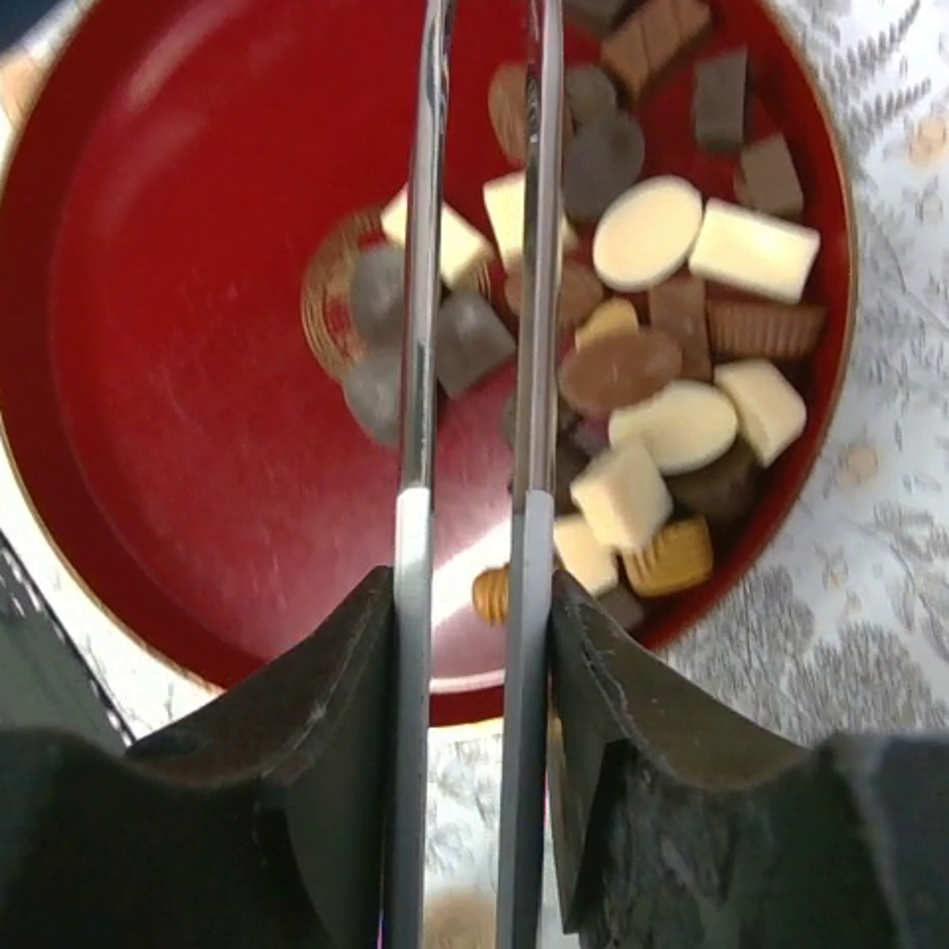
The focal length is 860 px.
1. remaining TCP advance to the cream-white chocolate at pixel x=756, y=252 in centimetres? Reply in plain English.
Projected onto the approach axis, the distance from the fingertips to the cream-white chocolate at pixel x=756, y=252 comes to 14.7 cm.
2. what depth is the red plate at pixel x=214, y=139 at
[centimetres] Reply in plain English.
The red plate at pixel x=214, y=139 is at a depth of 31.9 cm.
3. Relative to the hand, does the red plate at pixel x=214, y=139 fall on the left or right? Reply in plain English.
Relative to the end effector, the red plate at pixel x=214, y=139 falls on the left.
4. need to line the fingers up with the cream-white chocolate at pixel x=756, y=252, which way, left or right? Reply in plain English.
Measured against the claw, the cream-white chocolate at pixel x=756, y=252 lies right.
